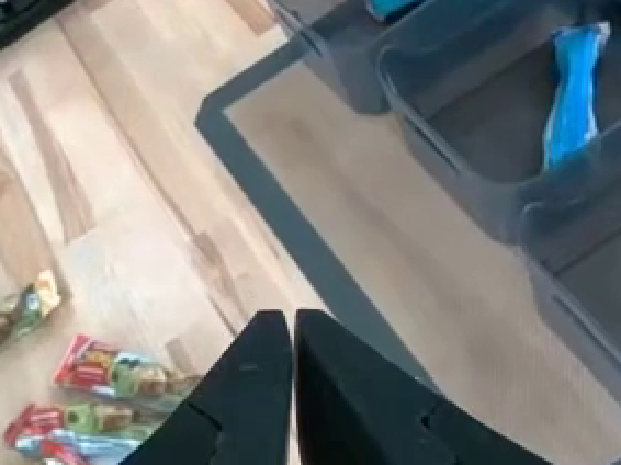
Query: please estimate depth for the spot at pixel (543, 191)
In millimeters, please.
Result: Close to 400 millimetres.
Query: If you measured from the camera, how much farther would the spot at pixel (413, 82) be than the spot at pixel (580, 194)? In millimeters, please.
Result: The spot at pixel (413, 82) is 75 millimetres farther back.
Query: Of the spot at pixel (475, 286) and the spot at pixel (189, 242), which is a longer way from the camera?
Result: The more distant is the spot at pixel (189, 242).
